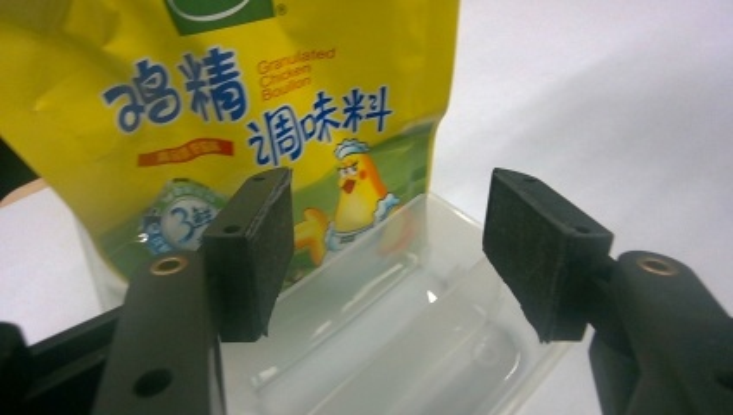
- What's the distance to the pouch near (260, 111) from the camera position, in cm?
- Somewhere near 12.2 cm.
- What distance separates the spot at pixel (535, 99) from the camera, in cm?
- It's roughly 33.6 cm from the lens.
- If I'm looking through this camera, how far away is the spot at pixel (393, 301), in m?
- About 0.219 m.
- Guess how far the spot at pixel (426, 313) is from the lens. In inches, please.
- Depth: 8.2 in.
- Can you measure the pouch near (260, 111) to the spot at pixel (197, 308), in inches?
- 3.1 in
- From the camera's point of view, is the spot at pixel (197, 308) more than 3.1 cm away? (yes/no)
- Yes
